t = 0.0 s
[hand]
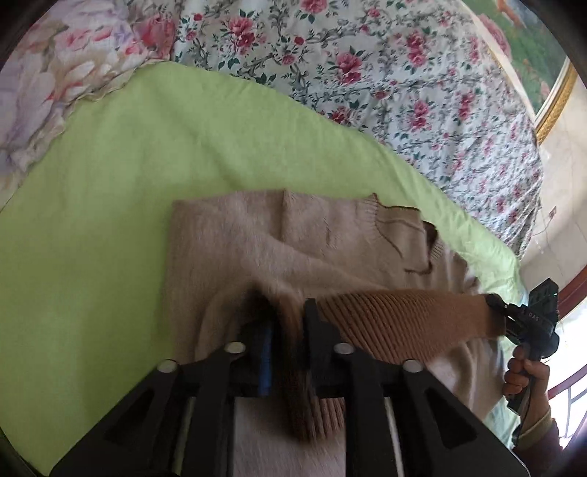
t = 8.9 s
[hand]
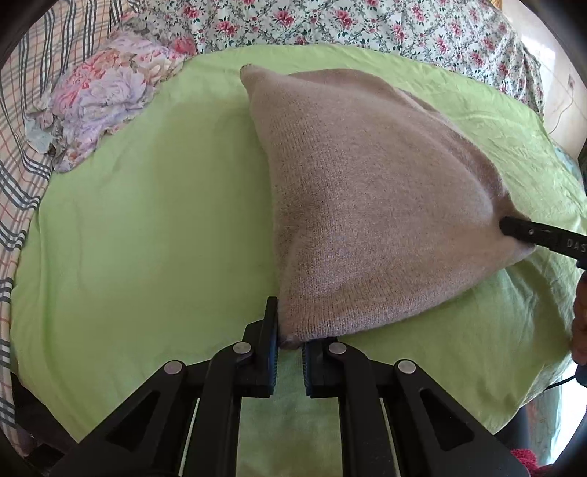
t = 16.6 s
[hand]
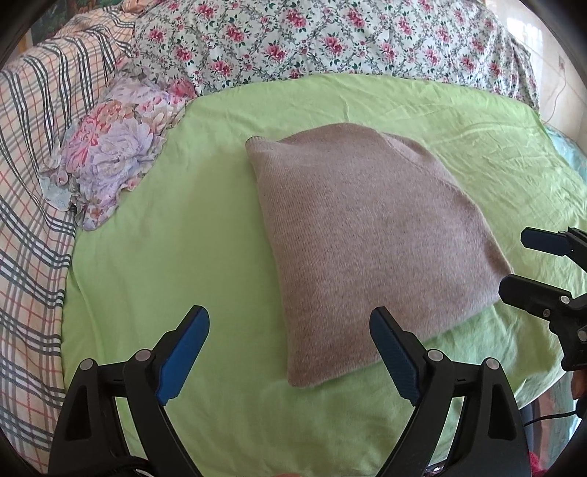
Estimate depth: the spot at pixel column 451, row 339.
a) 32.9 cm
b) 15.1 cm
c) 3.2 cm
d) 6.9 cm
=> b
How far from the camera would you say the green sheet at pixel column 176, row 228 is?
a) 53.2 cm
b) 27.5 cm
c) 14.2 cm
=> b
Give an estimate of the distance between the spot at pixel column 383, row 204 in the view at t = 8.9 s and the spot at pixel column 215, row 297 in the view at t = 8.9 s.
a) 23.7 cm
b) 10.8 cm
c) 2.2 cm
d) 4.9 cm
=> b
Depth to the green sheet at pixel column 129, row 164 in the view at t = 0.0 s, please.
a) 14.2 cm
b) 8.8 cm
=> a
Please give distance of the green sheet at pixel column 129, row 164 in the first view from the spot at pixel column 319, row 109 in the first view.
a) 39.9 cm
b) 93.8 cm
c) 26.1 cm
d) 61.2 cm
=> c
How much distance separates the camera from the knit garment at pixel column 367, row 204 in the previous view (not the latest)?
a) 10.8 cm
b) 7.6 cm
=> a
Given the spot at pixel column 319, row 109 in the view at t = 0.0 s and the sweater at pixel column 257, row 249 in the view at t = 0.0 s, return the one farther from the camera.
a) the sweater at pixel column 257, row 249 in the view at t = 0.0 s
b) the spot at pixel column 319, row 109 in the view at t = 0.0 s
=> b
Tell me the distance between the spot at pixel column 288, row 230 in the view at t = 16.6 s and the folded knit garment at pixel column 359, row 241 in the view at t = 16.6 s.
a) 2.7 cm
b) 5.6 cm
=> b
